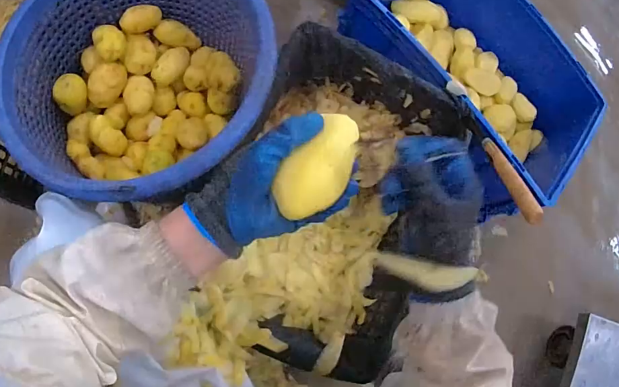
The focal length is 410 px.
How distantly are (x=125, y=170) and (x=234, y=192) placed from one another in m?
0.45

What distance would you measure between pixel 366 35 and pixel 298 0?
1.011ft

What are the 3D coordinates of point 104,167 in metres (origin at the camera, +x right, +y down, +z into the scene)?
(-0.362, -0.045, 0.670)

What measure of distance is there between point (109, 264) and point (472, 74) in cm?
99.7

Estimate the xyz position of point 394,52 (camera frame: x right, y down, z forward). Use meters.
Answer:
(0.176, -0.283, 0.791)

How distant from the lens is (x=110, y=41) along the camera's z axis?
66.6 centimetres

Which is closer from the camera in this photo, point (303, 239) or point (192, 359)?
point (192, 359)

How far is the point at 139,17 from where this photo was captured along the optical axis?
0.70 metres

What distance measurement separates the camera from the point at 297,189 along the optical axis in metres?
0.36

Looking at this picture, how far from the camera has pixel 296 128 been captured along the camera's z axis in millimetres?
355

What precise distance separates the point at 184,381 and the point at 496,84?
100.7cm

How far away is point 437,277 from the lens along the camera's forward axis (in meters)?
0.34

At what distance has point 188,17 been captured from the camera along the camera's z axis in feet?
2.47

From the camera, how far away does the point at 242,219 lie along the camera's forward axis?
0.34 meters

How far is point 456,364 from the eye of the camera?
331mm

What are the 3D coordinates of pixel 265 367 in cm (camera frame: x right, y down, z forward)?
(-8.8, 36.9, 82.0)

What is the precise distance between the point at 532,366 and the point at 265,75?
1.15 meters

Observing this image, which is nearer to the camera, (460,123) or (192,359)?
(192,359)

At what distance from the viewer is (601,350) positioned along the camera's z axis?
0.79 meters

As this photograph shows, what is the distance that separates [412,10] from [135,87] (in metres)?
0.74
